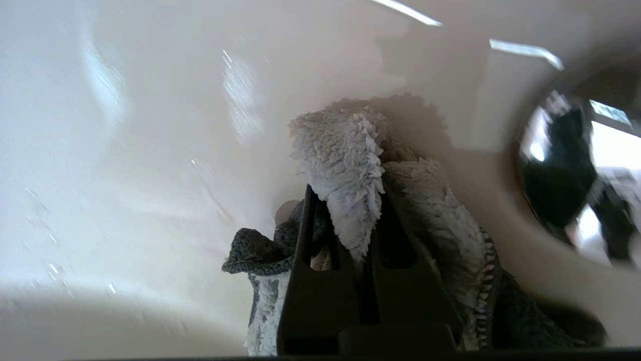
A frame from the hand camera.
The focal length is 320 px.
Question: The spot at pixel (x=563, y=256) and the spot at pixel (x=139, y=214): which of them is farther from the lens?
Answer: The spot at pixel (x=139, y=214)

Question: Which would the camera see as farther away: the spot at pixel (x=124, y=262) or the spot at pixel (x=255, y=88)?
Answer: The spot at pixel (x=124, y=262)

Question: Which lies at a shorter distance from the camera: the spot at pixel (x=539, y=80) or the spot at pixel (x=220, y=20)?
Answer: The spot at pixel (x=539, y=80)

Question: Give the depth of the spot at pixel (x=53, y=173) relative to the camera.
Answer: Approx. 15.6 cm

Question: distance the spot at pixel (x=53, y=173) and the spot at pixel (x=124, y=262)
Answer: Approx. 5.8 cm

